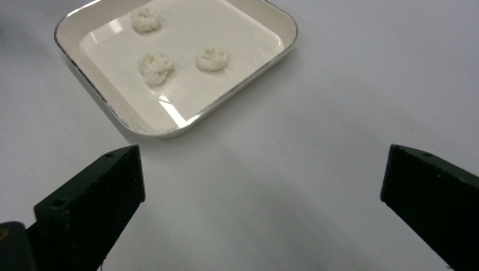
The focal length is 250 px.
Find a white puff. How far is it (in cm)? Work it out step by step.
Pixel: (211, 57)
Edges: (197, 58), (227, 58)
Apparent size = 227 - 197 = 30 px
Real size ≈ 2.3 cm
Depth = focal length · real size / apparent size = 250 · 2.3 / 30 = 19.2 cm
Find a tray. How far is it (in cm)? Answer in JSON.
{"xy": [246, 26], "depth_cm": 21.3}
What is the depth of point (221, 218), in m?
0.138
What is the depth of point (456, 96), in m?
0.180
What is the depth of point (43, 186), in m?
0.147
